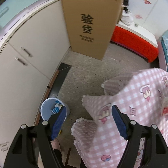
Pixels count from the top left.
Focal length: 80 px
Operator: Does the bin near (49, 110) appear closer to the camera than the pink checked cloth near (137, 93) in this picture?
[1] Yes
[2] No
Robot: 2
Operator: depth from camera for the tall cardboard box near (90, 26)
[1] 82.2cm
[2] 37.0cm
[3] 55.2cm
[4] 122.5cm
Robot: 3
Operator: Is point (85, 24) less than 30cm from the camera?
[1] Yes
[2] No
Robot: 2
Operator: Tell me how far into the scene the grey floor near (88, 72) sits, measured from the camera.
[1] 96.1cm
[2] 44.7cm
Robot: 1
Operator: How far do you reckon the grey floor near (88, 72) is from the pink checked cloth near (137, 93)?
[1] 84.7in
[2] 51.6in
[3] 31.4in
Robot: 3
